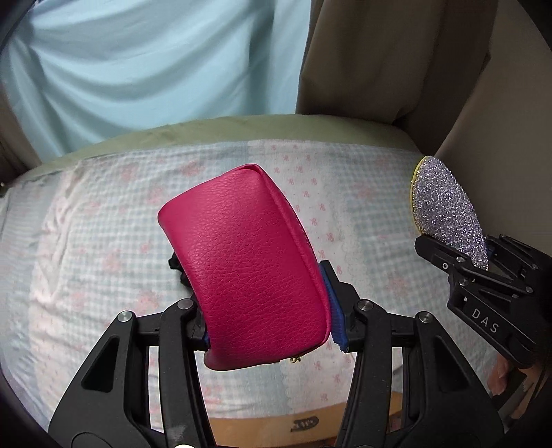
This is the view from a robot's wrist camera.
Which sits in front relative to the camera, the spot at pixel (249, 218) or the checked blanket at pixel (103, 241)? the spot at pixel (249, 218)
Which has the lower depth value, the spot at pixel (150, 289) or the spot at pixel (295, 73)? the spot at pixel (150, 289)
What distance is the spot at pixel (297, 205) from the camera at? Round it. 40 cm
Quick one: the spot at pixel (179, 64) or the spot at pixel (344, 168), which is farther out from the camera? the spot at pixel (179, 64)
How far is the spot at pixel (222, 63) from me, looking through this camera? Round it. 57 cm
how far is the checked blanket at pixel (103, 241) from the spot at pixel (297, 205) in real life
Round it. 39 cm
